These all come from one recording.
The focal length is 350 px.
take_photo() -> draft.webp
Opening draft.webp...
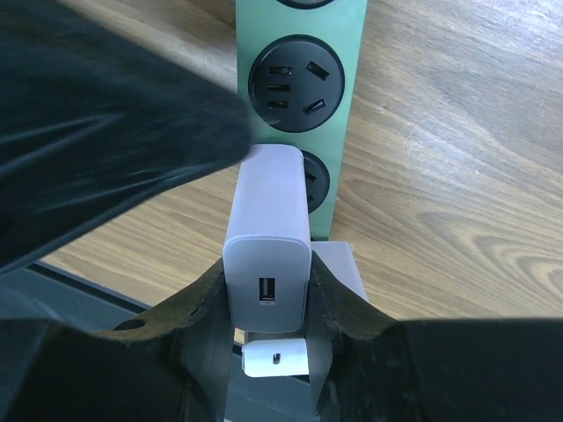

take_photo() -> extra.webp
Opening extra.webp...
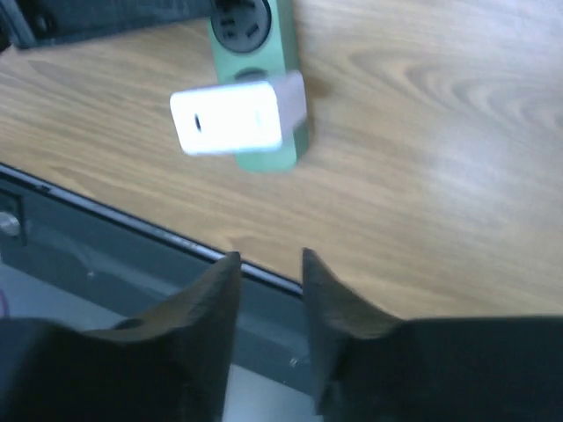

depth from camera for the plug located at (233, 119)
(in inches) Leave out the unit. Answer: 6.4
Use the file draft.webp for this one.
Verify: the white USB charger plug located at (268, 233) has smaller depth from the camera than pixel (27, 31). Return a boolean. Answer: false
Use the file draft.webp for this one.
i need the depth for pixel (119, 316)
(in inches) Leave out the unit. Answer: 12.1
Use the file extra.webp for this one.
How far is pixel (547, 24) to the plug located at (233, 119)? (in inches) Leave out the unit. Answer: 6.9
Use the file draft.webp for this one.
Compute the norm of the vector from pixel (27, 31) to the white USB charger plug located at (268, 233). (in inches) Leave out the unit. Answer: 2.8
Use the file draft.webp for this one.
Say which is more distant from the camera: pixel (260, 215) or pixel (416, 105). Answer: pixel (416, 105)
